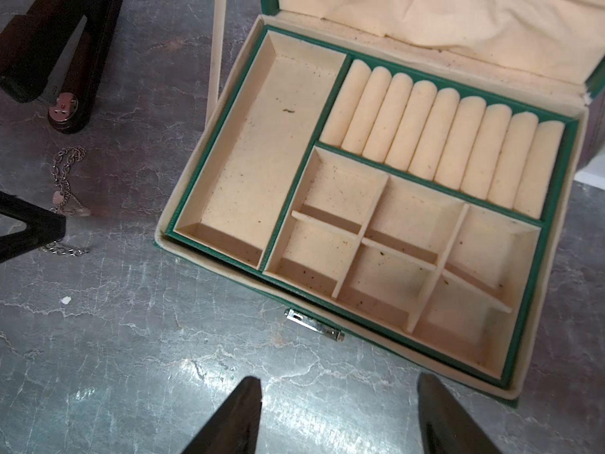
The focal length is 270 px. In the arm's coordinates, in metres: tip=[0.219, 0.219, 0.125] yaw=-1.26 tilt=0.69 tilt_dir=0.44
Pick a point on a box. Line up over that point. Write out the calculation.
Box: pixel (416, 264)
Where the gripper would land: (352, 342)
Offset right in the picture ≈ 0.041 m
Offset up in the picture ≈ 0.050 m
Picture right, in the arm's axes = (cos(yaw), sin(yaw)) = (cos(-1.26), sin(-1.26)) = (0.306, -0.952)
Picture up, in the arm's axes = (-sin(yaw), cos(yaw)) = (0.952, 0.306)
Move = offset right * picture right + offset up * picture up = 0.041 * (0.306, -0.952) + 0.050 * (0.952, 0.306) = (0.060, -0.024) m
Target = tip + move = (0.219, 0.219) + (0.060, -0.024) = (0.279, 0.195) m
Distance to move = sqrt(0.060^2 + (-0.024)^2) = 0.065 m
Lined up before moving (within 0.02 m)? 0.065 >= 0.02, so no
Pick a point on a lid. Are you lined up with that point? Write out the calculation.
Lid: pixel (570, 41)
Where the gripper would land: (352, 342)
Offset right in the picture ≈ 0.133 m
Offset up in the picture ≈ 0.171 m
Picture right, in the arm's axes = (cos(yaw), sin(yaw)) = (cos(-1.26), sin(-1.26)) = (0.306, -0.952)
Picture up, in the arm's axes = (-sin(yaw), cos(yaw)) = (0.952, 0.306)
Move = offset right * picture right + offset up * picture up = 0.133 * (0.306, -0.952) + 0.171 * (0.952, 0.306) = (0.203, -0.074) m
Target = tip + move = (0.219, 0.219) + (0.203, -0.074) = (0.422, 0.145) m
Distance to move = sqrt(0.203^2 + (-0.074)^2) = 0.216 m
Lined up (within 0.02 m)? 0.216 >= 0.02, so no
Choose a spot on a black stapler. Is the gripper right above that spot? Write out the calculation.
Black stapler: pixel (45, 59)
Where the gripper would land: (352, 342)
Offset right in the picture ≈ -0.258 m
Offset up in the picture ≈ 0.212 m
Picture right, in the arm's axes = (cos(yaw), sin(yaw)) = (cos(-1.26), sin(-1.26)) = (0.306, -0.952)
Picture up, in the arm's axes = (-sin(yaw), cos(yaw)) = (0.952, 0.306)
Move = offset right * picture right + offset up * picture up = -0.258 * (0.306, -0.952) + 0.212 * (0.952, 0.306) = (0.123, 0.310) m
Target = tip + move = (0.219, 0.219) + (0.123, 0.310) = (0.342, 0.529) m
Distance to move = sqrt(0.123^2 + 0.310^2) = 0.334 m
Lined up (within 0.02 m)? 0.334 >= 0.02, so no
